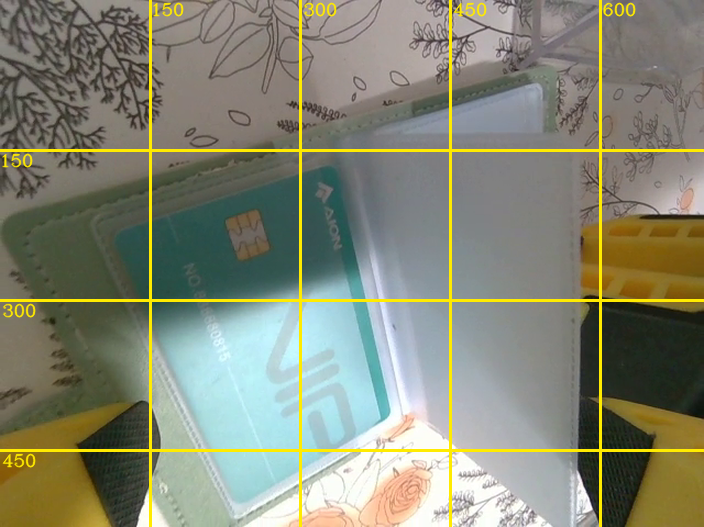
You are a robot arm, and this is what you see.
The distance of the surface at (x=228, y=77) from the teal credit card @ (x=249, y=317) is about 6 centimeters.
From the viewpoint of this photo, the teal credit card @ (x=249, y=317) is 11 centimeters away.
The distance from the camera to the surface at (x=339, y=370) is 13 centimeters.
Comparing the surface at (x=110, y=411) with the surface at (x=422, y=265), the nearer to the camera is the surface at (x=110, y=411).
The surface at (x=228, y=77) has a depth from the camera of 10 centimeters.
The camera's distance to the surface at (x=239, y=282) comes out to 11 centimeters.
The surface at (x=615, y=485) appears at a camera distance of 8 centimeters.
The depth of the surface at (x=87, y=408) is 10 centimeters.
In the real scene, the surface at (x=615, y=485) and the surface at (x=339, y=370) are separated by 8 centimeters, point to point.
